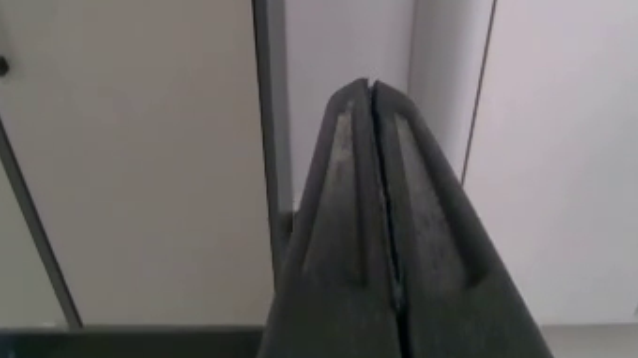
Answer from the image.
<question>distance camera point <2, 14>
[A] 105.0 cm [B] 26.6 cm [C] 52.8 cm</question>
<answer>C</answer>
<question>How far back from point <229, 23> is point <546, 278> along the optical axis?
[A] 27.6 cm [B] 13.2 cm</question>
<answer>A</answer>
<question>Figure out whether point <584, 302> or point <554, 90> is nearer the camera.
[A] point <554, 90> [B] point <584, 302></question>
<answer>A</answer>
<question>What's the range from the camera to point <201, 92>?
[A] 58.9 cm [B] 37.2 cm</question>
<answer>A</answer>
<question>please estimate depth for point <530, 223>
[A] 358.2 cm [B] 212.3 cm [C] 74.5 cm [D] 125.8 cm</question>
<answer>C</answer>
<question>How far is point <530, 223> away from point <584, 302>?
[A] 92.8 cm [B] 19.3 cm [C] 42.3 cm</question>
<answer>B</answer>
